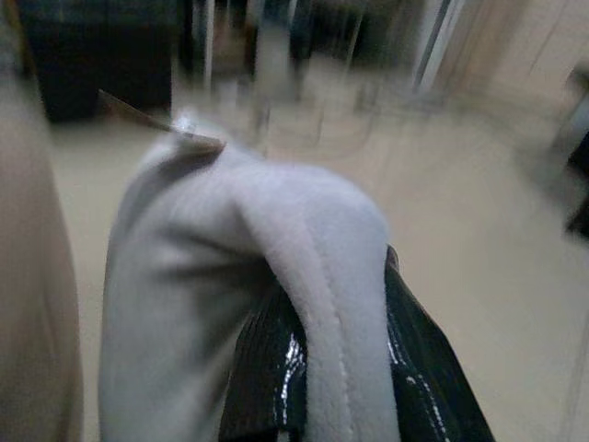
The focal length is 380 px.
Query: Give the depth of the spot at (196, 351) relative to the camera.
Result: Roughly 9.5cm.
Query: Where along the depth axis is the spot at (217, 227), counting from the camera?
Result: Roughly 8.4cm.
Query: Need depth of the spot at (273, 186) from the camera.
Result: Roughly 7.3cm.
